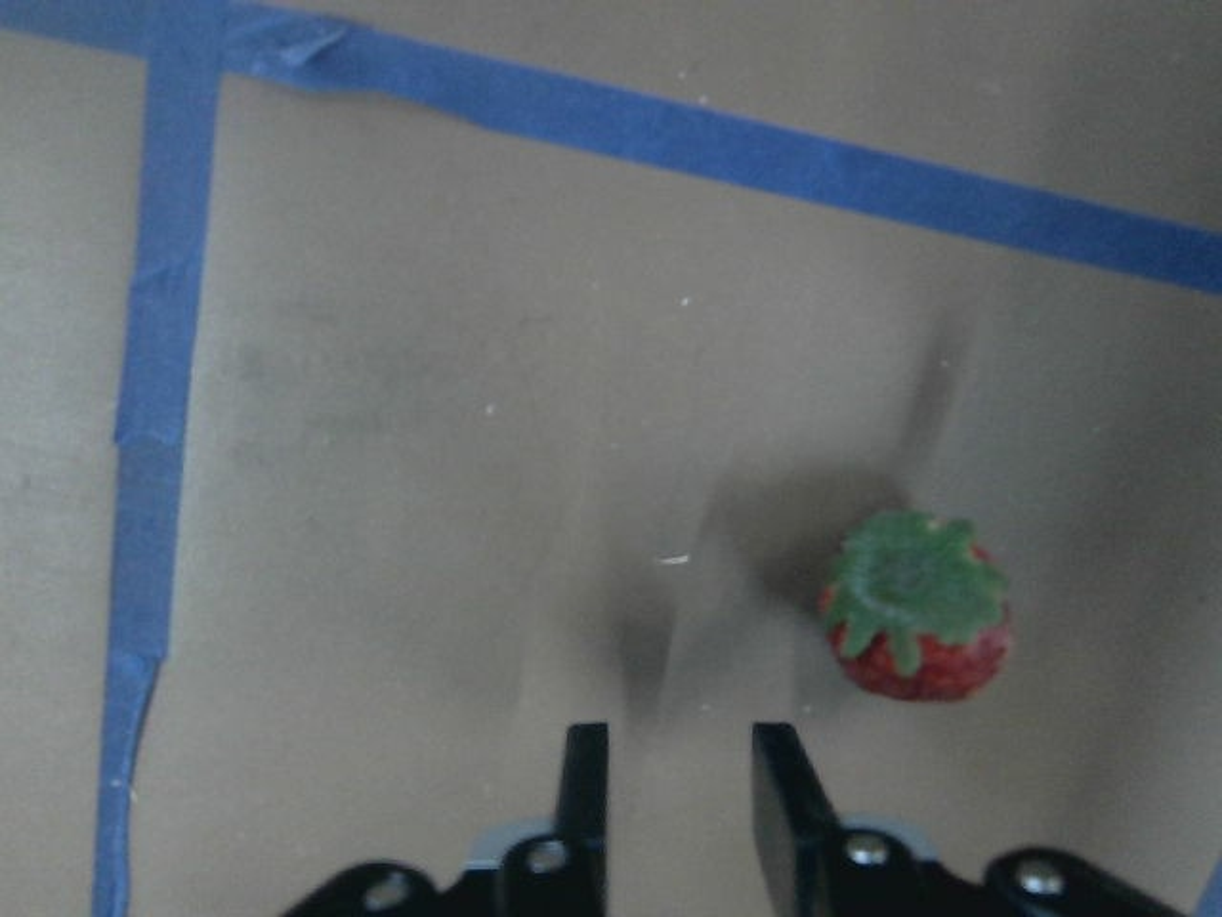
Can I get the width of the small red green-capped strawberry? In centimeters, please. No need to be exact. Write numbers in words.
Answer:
three centimetres
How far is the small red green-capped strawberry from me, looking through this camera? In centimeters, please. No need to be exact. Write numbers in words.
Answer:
fifteen centimetres
